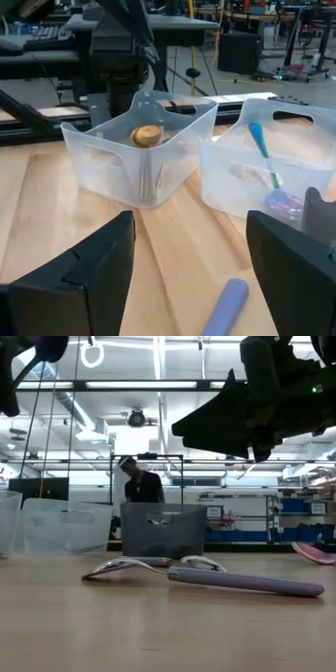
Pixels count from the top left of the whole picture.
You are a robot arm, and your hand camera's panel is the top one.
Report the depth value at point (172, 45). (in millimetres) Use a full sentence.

The estimated depth of point (172, 45) from the camera is 921 millimetres.

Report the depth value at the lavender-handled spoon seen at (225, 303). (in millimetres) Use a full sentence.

The estimated depth of the lavender-handled spoon seen at (225, 303) from the camera is 236 millimetres.

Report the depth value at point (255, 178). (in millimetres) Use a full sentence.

The estimated depth of point (255, 178) from the camera is 305 millimetres.

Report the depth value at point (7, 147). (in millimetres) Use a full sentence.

The estimated depth of point (7, 147) from the camera is 480 millimetres.

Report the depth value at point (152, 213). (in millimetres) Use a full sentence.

The estimated depth of point (152, 213) from the camera is 342 millimetres.

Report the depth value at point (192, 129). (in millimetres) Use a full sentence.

The estimated depth of point (192, 129) from the camera is 364 millimetres.

